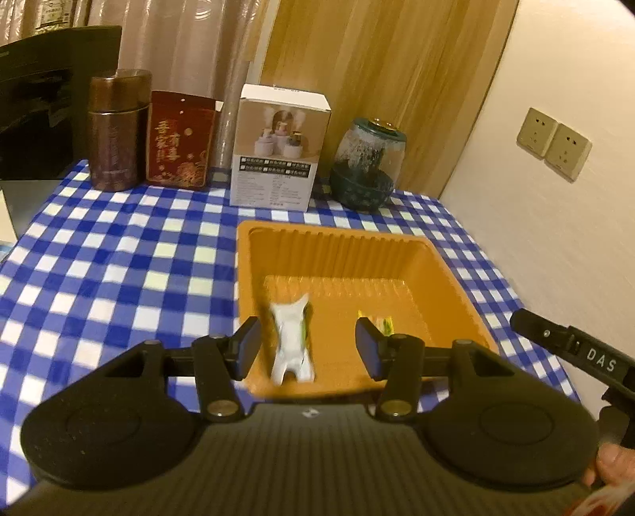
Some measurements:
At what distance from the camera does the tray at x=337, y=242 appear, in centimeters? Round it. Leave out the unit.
37
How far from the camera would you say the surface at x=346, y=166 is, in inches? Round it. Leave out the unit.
20
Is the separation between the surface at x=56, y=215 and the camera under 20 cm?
No
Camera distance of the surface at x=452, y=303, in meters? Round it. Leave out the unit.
0.34
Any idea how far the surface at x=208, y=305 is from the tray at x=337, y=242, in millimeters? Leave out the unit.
176
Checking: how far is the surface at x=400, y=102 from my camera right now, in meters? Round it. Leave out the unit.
0.54
